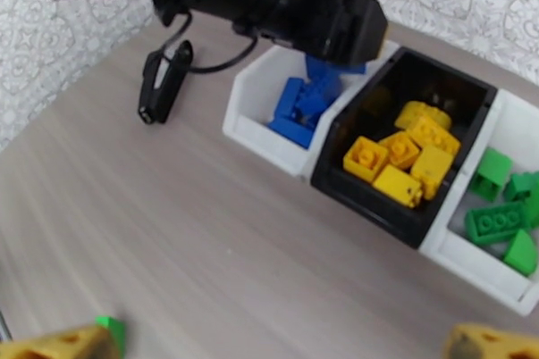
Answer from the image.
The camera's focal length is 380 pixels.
Q: Which way should the green lego at pixel (494,166) be pushed to move it toward the nearest side edge of the photo, right or left?
A: right
Q: If every pixel's x were replaced by width minus x, which side would the black bin at pixel (410,77) land on, right or left?
A: left
Q: If you flipped this picture across its horizontal axis, on which side of the green lego at pixel (494,166) would the yellow brick at pixel (393,180) be: right or left?
A: left
Q: Scanning the photo from its right edge to its left, does the centre come before or after the black bin at pixel (410,77)?
A: after
